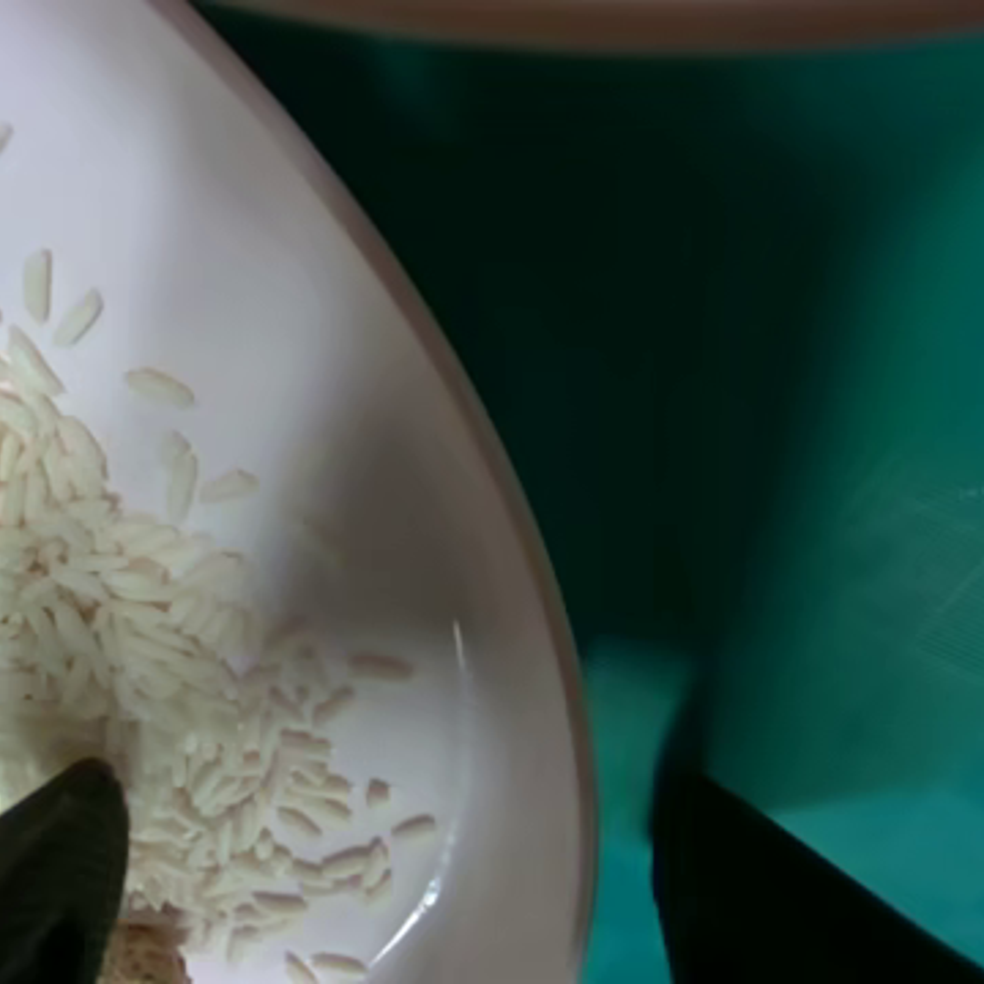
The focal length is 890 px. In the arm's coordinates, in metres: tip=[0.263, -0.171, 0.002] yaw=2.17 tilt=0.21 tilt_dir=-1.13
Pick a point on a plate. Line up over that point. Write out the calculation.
Plate: at (157, 179)
Going straight down, the gripper lands at: (392, 782)
Offset right in the picture ≈ -0.021 m
Offset up in the picture ≈ 0.064 m
Picture right, in the arm's axes = (cos(yaw), sin(yaw)) = (cos(2.17), sin(2.17)) = (-0.564, 0.826)
Picture up, in the arm's axes = (-sin(yaw), cos(yaw)) = (-0.826, -0.564)
Move = offset right × picture right + offset up × picture up = -0.021 × (-0.564, 0.826) + 0.064 × (-0.826, -0.564) = (-0.041, -0.053) m
New position = tip + move = (0.263, -0.171) + (-0.041, -0.053) = (0.222, -0.224) m
Distance to move = √((-0.041)² + (-0.053)²) = 0.067 m
Already lined up (within 0.02 m)? 0.067 ≥ 0.02, so no
